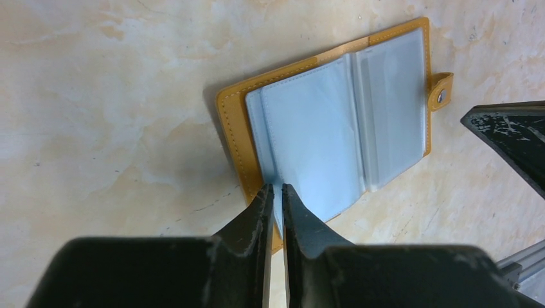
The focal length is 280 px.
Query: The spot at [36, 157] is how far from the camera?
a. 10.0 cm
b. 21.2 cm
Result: a.
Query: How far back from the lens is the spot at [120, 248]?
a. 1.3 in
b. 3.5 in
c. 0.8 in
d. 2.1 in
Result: a.
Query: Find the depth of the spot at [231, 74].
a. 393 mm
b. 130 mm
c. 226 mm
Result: b.
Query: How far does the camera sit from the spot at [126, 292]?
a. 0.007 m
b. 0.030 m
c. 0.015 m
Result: b.
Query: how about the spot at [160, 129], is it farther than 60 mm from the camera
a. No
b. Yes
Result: b.
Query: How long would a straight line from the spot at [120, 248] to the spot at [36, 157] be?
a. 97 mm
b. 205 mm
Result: a.
